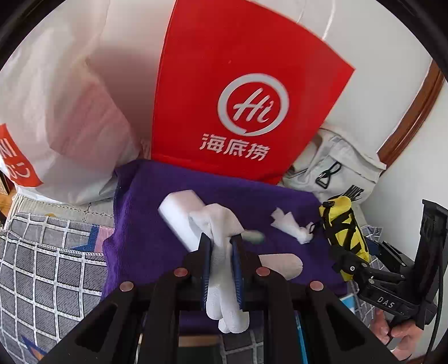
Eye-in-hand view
What distance is the white sock seen at <223, 269> from the camera at?
11.0 centimetres
Which has more distance from the camera: the red paper bag seen at <246, 89> or the spot at <151, 176>?
the spot at <151, 176>
quick check: the crumpled white cloth seen at <291, 226> or the spot at <109, 208> closer to cam?
the spot at <109, 208>
